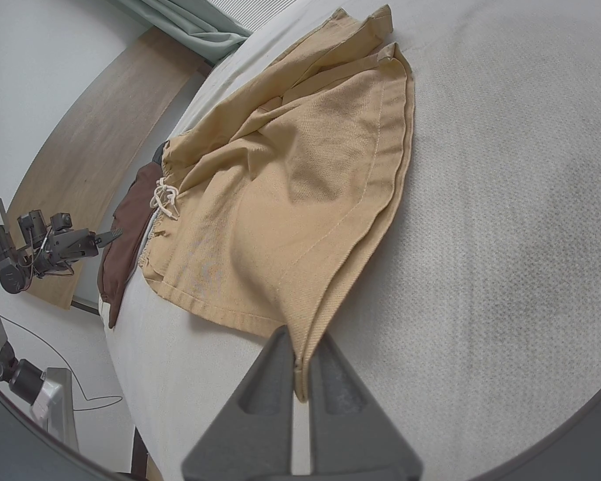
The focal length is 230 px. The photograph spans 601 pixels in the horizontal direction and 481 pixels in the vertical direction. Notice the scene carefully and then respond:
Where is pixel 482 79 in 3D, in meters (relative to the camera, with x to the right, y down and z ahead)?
(0.111, -0.092, 0.092)

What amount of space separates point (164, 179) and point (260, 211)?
1.130ft

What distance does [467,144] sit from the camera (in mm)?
93

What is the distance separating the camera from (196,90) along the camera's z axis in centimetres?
104.8

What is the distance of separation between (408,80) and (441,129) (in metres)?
0.050

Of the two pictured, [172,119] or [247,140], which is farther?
[172,119]

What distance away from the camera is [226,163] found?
0.248 metres

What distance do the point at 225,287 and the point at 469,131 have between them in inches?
7.25

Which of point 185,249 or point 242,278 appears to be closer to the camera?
point 242,278

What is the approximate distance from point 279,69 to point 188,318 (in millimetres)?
260

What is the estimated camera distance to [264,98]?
205 mm

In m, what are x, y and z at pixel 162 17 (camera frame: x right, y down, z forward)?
(-0.734, -1.127, 0.713)

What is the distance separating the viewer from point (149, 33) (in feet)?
2.591

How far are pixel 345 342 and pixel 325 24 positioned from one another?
42.5cm

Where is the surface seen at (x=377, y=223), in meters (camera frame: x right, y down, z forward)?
(0.036, -0.007, 0.104)

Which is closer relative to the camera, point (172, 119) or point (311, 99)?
point (311, 99)

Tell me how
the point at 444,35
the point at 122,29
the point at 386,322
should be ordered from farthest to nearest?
the point at 122,29
the point at 444,35
the point at 386,322

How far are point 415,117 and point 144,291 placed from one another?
0.435 m

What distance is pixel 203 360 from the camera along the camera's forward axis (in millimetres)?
173

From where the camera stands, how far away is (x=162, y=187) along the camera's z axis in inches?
14.88

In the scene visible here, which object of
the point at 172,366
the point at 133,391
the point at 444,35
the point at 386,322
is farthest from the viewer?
the point at 133,391

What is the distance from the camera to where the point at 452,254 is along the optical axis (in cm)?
8.7

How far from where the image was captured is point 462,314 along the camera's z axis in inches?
3.02
